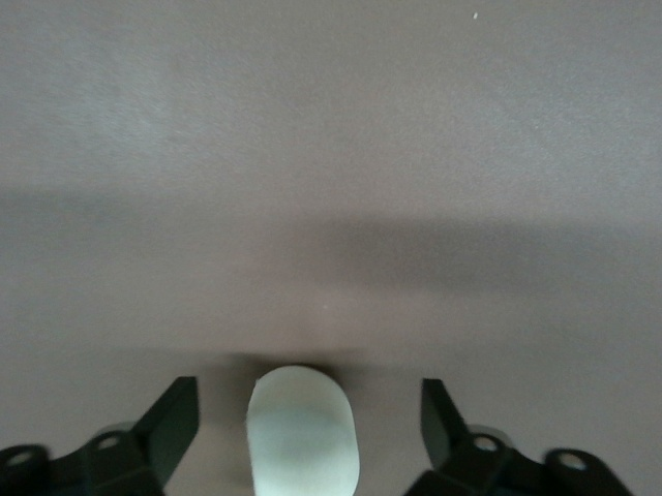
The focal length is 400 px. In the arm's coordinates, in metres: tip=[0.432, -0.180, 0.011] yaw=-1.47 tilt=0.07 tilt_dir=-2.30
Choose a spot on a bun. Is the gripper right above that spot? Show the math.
Bun: at (302, 429)
Spot straight below the gripper: (309, 401)
Offset right in the picture ≈ -0.003 m
Offset up in the picture ≈ -0.008 m
Picture right, in the arm's axes = (cos(yaw), sin(yaw)) = (cos(-1.47), sin(-1.47)) = (0.101, -0.995)
Picture up, in the arm's axes = (-sin(yaw), cos(yaw)) = (0.995, 0.101)
Move = offset right × picture right + offset up × picture up = -0.003 × (0.101, -0.995) + (-0.008) × (0.995, 0.101) = (-0.008, 0.002) m
Target = tip + move = (0.432, -0.180) + (-0.008, 0.002) = (0.424, -0.178) m
Length of the move = √((-0.008)² + 0.002²) = 0.008 m
Lined up (within 0.02 m)? 0.008 < 0.02, so yes
